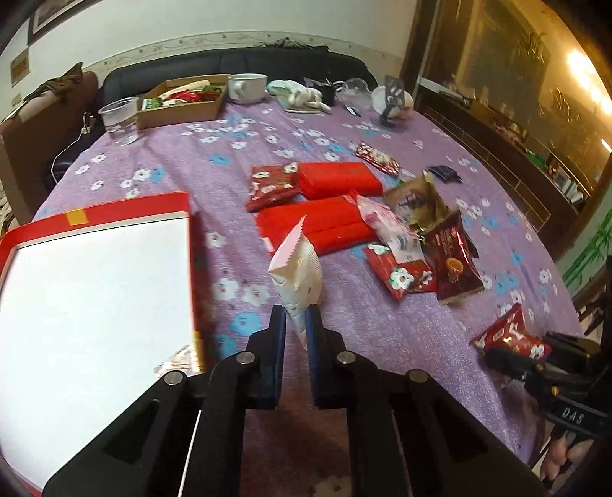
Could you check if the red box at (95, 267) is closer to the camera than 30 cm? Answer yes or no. Yes.
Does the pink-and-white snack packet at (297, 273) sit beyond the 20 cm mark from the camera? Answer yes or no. No.
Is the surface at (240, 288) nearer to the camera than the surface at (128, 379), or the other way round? The surface at (128, 379).
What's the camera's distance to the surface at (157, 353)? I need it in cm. About 12.0 cm.
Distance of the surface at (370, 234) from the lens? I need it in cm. About 20.4 cm.
